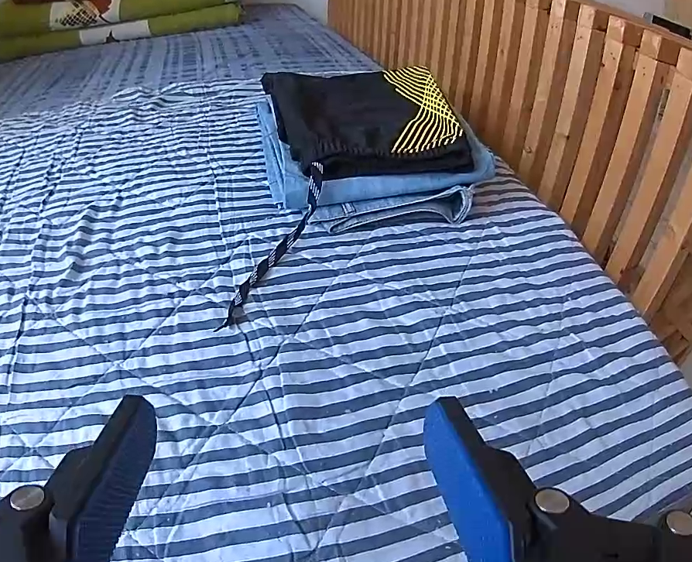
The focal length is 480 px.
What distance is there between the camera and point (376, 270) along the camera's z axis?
0.460 meters

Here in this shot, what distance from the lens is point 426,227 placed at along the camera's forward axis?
1.705 feet

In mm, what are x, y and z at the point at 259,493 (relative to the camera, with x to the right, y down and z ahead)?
(-53, 137, 283)

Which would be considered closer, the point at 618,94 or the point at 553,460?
the point at 553,460

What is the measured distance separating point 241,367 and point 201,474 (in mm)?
96

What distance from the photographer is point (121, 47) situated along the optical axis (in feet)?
3.827

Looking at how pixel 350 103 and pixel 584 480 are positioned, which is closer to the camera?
pixel 584 480

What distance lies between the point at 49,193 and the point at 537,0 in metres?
0.698

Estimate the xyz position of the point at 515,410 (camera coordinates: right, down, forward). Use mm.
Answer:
(134, 99, 347)

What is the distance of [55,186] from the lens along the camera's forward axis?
54.4 cm

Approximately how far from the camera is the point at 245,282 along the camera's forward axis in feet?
1.409

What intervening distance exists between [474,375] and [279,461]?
0.169 metres

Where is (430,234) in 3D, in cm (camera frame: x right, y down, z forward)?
(9.2, -5.0, 51.2)

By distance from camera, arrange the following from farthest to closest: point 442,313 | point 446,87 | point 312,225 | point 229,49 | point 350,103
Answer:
point 229,49, point 446,87, point 350,103, point 312,225, point 442,313

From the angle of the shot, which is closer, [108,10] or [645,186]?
[645,186]

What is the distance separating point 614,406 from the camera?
1.154 feet

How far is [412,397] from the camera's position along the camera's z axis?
13.84 inches

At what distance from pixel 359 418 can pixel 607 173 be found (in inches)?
16.05

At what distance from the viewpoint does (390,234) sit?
50.7 centimetres

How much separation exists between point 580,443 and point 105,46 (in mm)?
1499

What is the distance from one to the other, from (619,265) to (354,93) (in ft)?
1.327

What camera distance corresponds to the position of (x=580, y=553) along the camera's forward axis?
0.216 ft

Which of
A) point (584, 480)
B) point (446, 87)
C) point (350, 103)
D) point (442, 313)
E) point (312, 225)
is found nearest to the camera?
point (584, 480)
